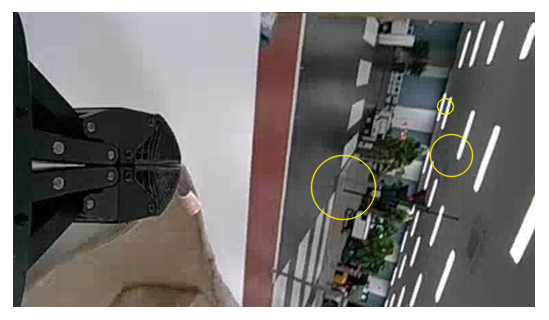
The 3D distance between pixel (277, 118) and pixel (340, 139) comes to 11.3 feet.
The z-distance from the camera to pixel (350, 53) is 16.8 feet.
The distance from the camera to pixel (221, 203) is 1.5 feet.
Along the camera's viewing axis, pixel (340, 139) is 19.6 feet out.
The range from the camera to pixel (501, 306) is 11.5 feet.
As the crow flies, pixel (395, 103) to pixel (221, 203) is 46.6 feet.
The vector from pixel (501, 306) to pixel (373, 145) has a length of 19.1 feet.
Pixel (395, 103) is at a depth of 43.6 feet.
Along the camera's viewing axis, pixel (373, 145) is 29.1 feet out.
